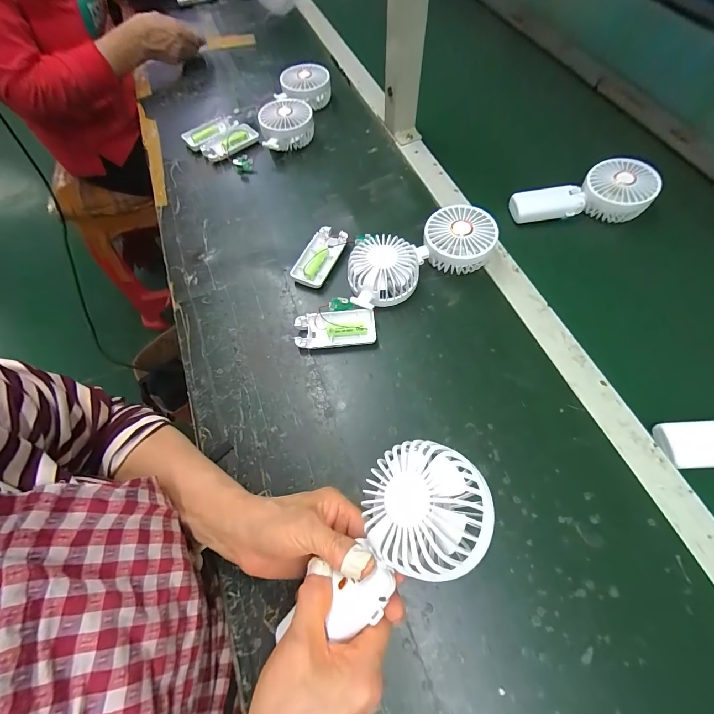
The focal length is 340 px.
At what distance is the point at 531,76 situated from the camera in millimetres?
693

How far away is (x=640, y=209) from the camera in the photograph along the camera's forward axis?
457 millimetres

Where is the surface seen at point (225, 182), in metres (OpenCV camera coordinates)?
(-0.215, -0.285, 0.549)

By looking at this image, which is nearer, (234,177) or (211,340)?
(211,340)

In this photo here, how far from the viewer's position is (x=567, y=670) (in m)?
0.27

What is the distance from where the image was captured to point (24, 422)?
227mm

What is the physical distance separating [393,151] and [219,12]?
2.025 feet

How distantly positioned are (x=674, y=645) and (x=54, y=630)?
43.5 cm

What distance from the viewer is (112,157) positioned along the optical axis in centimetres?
69.6

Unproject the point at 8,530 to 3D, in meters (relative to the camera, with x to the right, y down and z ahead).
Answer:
(-0.173, 0.086, 0.167)

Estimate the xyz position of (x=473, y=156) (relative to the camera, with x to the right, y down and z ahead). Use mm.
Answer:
(293, -505, 847)

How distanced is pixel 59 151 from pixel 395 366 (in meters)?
0.85

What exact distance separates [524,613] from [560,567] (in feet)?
0.17

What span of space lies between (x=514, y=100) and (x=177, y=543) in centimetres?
97.6

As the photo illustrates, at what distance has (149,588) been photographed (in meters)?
0.22

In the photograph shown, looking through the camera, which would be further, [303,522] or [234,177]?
[234,177]

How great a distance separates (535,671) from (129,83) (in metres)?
0.96

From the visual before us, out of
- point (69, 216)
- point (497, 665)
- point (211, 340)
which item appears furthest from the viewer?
point (69, 216)

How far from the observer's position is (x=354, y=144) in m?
0.57

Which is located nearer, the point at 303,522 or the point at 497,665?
the point at 303,522

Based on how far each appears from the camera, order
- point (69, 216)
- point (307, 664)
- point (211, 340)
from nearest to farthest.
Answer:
1. point (307, 664)
2. point (211, 340)
3. point (69, 216)

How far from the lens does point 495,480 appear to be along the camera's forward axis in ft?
1.09

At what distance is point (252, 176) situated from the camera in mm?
552
